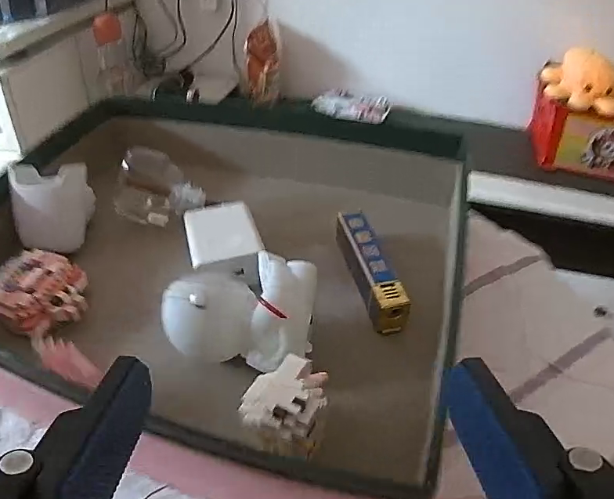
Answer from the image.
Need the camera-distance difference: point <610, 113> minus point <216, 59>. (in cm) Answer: -38.4
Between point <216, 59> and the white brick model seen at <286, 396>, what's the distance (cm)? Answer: 124.7
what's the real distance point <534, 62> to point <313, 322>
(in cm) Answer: 109.5
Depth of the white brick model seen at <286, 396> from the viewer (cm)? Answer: 16.2
